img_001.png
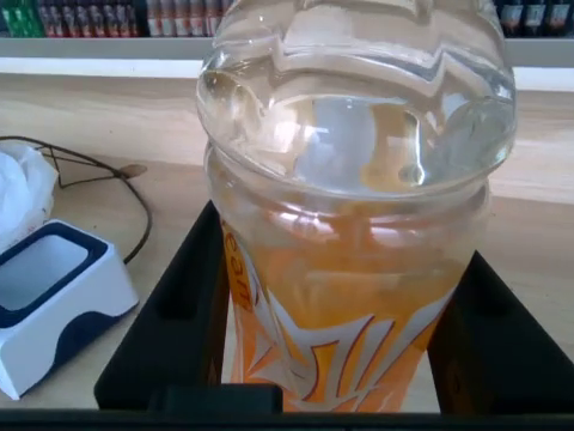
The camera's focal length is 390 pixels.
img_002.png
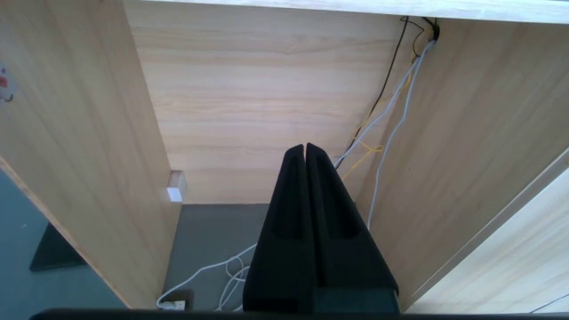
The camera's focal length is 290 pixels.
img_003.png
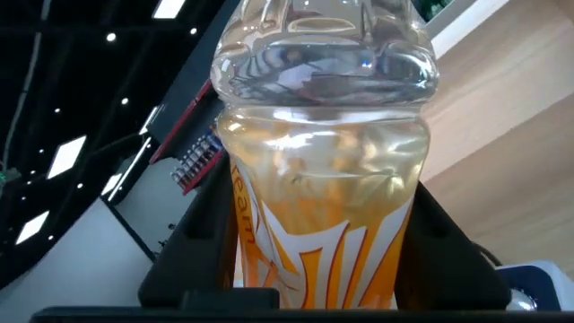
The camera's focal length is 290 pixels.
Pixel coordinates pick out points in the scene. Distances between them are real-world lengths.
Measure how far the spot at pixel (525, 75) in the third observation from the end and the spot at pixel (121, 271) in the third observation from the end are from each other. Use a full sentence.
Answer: As the crow flies, the spot at pixel (525, 75) in the third observation from the end to the spot at pixel (121, 271) in the third observation from the end is 13.6 inches.
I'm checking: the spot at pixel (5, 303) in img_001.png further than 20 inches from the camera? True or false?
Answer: false
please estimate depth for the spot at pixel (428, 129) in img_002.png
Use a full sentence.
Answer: The scene depth at the spot at pixel (428, 129) in img_002.png is 29.1 inches.
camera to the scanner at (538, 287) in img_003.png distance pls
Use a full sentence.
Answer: The distance between the lens and the scanner at (538, 287) in img_003.png is 6.2 inches.
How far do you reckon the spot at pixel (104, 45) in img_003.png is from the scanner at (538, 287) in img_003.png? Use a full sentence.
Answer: The distance separating the spot at pixel (104, 45) in img_003.png and the scanner at (538, 287) in img_003.png is roughly 125.9 inches.
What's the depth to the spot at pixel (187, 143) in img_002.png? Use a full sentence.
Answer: Measured from the camera, the spot at pixel (187, 143) in img_002.png is 37.8 inches away.
